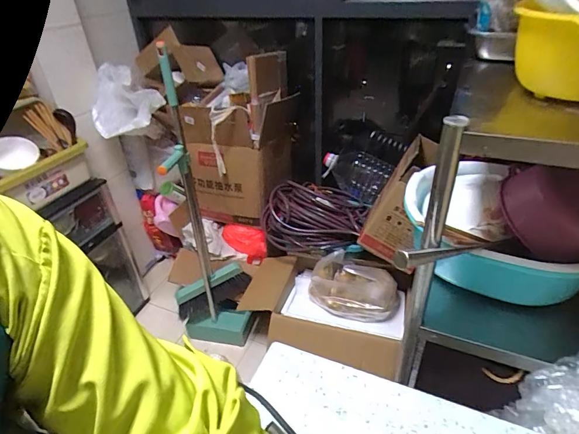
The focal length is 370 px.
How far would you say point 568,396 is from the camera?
451 millimetres

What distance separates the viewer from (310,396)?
1.730 ft

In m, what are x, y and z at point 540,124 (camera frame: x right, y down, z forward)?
(0.294, -0.109, 0.434)

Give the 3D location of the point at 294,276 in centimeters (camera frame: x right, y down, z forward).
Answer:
(2.1, 24.7, 152.5)

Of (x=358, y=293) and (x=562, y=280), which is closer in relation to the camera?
(x=562, y=280)

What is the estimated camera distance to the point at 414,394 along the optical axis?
1.702 ft

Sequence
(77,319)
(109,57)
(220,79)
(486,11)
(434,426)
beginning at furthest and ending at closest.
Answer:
1. (220,79)
2. (109,57)
3. (486,11)
4. (434,426)
5. (77,319)

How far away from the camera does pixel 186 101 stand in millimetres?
1508

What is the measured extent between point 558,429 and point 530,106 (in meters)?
0.390

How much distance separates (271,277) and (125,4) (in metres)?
1.321

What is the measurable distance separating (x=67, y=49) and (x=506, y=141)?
4.748ft

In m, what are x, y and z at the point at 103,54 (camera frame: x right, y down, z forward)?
(-0.682, -0.597, 1.354)

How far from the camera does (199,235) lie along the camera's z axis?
133.0 cm

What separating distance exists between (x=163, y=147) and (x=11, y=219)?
1484mm

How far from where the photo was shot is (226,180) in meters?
1.526

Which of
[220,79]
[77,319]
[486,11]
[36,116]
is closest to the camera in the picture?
[77,319]

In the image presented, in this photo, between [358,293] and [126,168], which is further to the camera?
[126,168]

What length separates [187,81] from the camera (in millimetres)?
1529

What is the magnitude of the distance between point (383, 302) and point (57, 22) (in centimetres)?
147.5

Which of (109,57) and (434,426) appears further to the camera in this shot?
(109,57)

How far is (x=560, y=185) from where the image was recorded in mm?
516

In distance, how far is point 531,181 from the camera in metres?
0.545

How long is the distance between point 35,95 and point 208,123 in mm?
565
